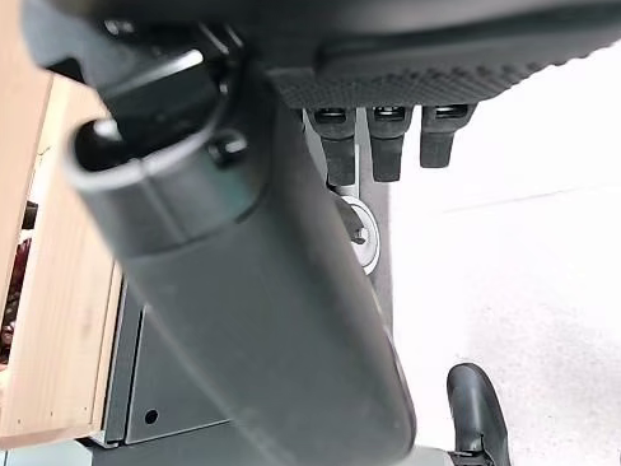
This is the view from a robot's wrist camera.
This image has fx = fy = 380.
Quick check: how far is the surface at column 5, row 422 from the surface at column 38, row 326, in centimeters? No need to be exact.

Approximately 7 centimeters.

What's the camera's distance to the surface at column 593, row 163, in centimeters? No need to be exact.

Estimated at 48 centimeters.

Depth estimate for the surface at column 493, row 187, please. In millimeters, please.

Estimated at 564 millimeters.

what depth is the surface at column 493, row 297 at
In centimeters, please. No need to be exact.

It's 55 centimeters away.

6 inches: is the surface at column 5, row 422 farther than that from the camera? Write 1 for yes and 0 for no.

1

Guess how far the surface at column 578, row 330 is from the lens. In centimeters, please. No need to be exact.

It's about 47 centimeters away.

